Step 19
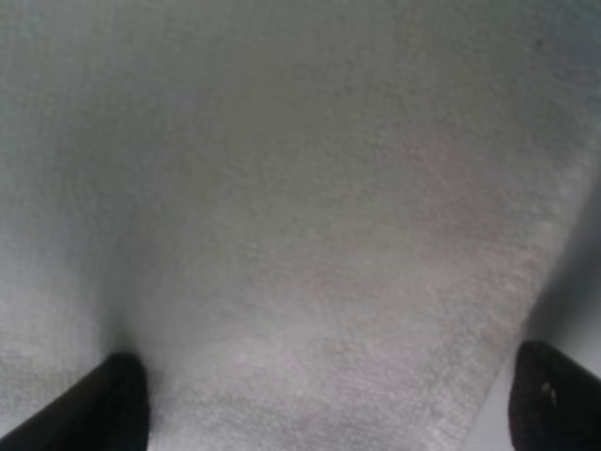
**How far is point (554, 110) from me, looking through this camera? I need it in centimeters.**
Roughly 9.9 centimeters from the viewpoint.

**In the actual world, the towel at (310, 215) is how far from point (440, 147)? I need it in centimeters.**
Close to 2.7 centimeters.

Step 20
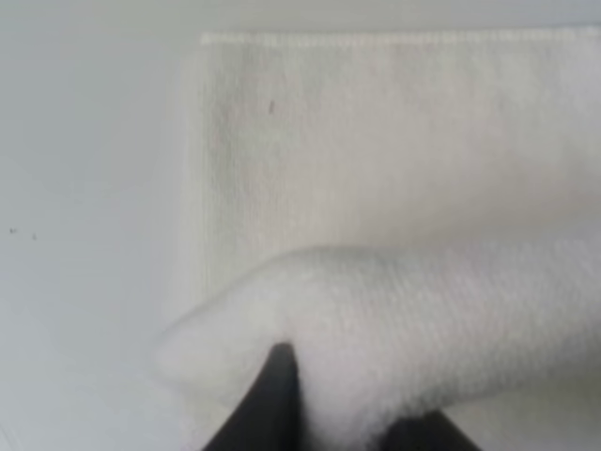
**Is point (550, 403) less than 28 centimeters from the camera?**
Yep

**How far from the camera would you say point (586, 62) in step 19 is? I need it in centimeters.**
9.6 centimeters, roughly.

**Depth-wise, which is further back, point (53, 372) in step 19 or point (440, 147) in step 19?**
The farther one is point (53, 372) in step 19.

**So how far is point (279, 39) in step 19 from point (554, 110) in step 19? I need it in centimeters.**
About 4.9 centimeters.

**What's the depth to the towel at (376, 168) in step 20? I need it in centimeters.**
Estimated at 23.8 centimeters.

